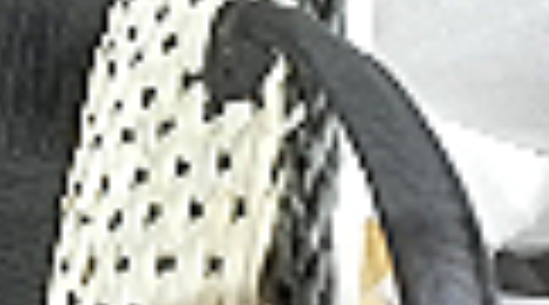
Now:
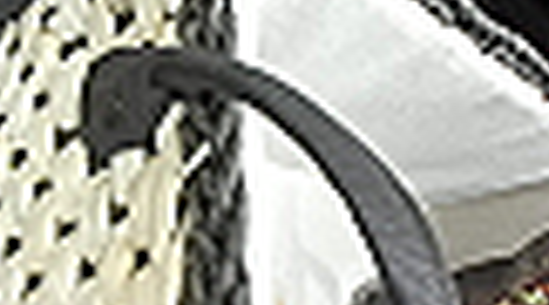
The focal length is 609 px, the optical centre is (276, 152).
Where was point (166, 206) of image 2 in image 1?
moved
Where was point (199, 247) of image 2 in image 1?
moved
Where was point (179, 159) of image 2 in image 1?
moved
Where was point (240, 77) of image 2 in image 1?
moved
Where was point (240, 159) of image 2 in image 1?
moved
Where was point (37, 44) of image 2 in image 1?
moved
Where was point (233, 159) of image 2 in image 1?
moved
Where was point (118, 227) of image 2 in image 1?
moved
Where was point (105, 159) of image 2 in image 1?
moved
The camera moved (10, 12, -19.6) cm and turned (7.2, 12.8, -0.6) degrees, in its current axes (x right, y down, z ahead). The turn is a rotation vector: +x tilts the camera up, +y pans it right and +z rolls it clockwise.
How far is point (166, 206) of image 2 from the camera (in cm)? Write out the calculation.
Same point in image 1: it moved, so can't triangulate
Depth by eye ≈ 14.8 cm
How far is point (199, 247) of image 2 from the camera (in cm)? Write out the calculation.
Same point in image 1: it moved, so can't triangulate
Depth by eye ≈ 14.1 cm
